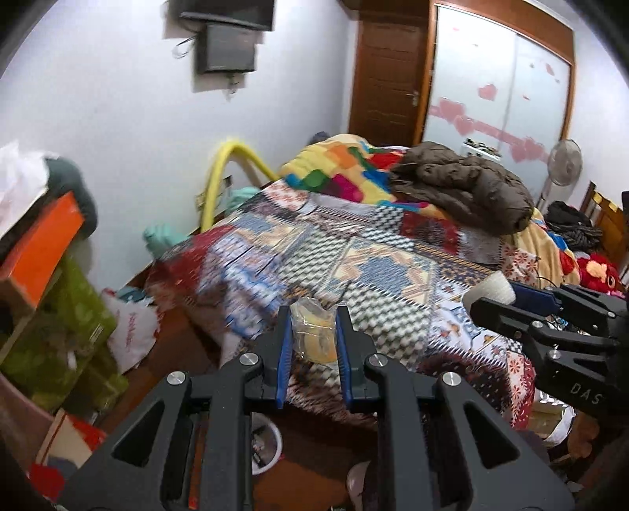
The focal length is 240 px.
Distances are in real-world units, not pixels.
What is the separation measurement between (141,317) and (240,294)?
2.032 ft

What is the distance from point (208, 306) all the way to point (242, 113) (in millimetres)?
1276

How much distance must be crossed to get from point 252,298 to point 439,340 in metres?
0.374

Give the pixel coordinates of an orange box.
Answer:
(39, 251)

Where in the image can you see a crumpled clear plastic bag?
(312,329)

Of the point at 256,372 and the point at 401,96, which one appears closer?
the point at 256,372

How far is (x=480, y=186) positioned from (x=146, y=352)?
1.336m

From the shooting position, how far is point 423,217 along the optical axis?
707mm

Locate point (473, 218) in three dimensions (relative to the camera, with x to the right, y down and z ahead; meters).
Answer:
(0.491, -0.107, 0.626)

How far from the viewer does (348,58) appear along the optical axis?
221.5cm

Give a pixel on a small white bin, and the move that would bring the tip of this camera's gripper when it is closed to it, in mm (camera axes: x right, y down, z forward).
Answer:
[267,446], offset (-143, 544, 413)

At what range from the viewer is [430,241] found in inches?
28.02

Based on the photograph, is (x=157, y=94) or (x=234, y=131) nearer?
(x=157, y=94)

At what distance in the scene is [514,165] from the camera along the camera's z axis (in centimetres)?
162.5

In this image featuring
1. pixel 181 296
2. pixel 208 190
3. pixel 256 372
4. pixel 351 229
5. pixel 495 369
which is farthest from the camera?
pixel 208 190

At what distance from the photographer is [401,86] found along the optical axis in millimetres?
2184

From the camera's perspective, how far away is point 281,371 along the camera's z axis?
0.252 ft

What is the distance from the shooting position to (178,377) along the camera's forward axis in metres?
0.065

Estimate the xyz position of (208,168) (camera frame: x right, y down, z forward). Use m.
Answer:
(-0.607, -0.483, 1.222)

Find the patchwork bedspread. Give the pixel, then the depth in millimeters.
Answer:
(377, 271), 553 millimeters

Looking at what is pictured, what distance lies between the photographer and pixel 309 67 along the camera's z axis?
1.658 metres
